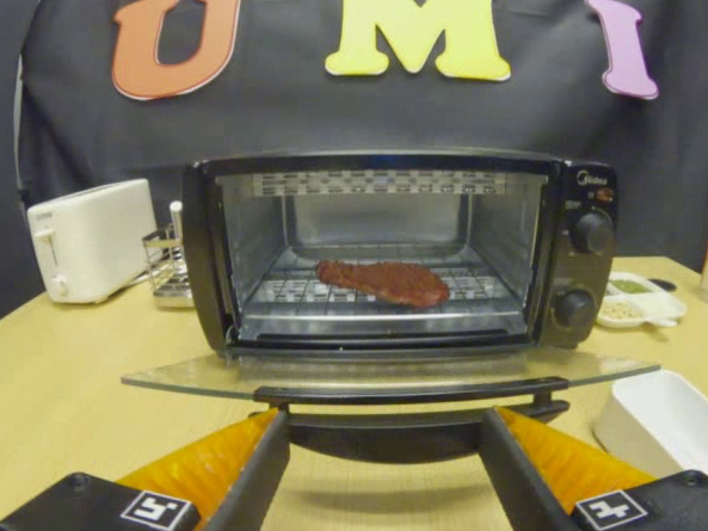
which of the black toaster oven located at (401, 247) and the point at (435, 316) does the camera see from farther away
the black toaster oven located at (401, 247)

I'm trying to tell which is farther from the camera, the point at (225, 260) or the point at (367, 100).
the point at (367, 100)

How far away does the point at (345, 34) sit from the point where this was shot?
approx. 58.3 cm

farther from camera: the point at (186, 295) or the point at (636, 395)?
the point at (186, 295)

